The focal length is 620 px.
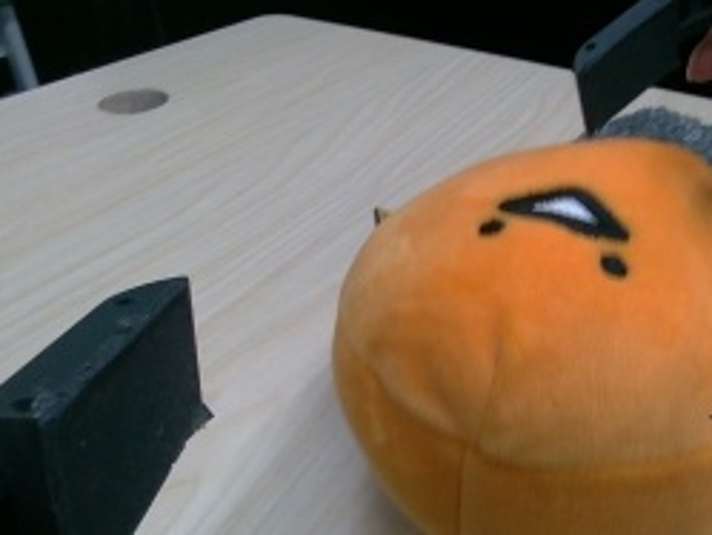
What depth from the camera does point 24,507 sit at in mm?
65

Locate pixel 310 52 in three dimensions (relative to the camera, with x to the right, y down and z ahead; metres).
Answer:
(-0.040, -0.191, 0.556)

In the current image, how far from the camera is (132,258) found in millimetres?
308

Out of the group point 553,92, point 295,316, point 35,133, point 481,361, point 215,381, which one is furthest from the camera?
point 553,92

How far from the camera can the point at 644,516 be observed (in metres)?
0.130

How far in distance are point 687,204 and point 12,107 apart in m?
0.467

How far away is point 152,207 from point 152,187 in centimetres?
2.3

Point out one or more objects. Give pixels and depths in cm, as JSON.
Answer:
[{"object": "plush", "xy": [556, 364], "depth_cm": 12.9}]

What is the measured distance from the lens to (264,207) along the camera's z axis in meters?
0.344

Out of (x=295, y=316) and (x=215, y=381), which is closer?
(x=215, y=381)

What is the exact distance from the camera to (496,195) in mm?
158

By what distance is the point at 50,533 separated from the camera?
65 mm

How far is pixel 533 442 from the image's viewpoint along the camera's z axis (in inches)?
5.02

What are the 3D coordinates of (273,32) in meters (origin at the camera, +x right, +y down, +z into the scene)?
(-0.079, -0.226, 0.606)

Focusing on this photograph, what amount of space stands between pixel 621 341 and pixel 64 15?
7.371 ft

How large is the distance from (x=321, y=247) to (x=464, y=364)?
18.4cm

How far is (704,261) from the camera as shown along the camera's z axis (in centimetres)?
14.5

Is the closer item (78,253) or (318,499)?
(318,499)
